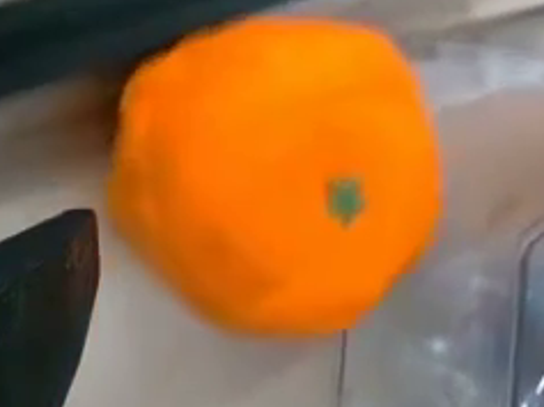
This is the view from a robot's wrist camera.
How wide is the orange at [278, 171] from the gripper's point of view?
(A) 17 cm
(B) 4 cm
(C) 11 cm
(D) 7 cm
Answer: D
